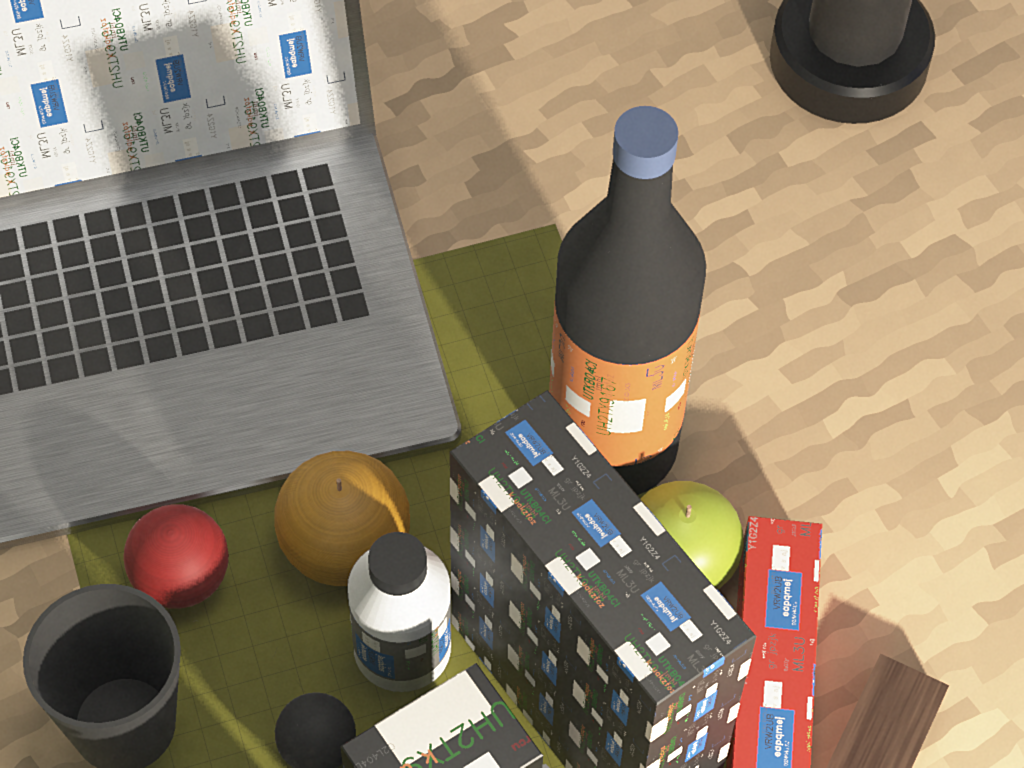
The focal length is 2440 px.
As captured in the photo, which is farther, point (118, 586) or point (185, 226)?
point (185, 226)

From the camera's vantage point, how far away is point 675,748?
3.878 feet

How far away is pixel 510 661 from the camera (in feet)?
4.200

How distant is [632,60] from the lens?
5.047 ft

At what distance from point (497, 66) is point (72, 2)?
285mm

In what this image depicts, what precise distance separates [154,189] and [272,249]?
0.278 feet

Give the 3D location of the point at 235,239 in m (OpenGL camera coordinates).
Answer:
(-0.164, 0.086, -1.450)

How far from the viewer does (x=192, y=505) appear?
137.3 cm

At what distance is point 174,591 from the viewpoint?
130.6 centimetres

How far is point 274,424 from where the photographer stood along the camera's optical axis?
54.70 inches

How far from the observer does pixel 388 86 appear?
1.525 metres

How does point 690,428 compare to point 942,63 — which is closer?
point 690,428

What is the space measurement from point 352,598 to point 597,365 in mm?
175

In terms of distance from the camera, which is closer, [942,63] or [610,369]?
[610,369]

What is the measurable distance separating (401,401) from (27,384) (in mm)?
215

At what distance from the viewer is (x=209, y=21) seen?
1.411 metres

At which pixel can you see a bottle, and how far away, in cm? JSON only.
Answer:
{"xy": [400, 613], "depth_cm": 125.0}

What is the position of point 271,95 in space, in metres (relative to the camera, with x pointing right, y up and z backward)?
(-0.143, 0.172, -1.455)
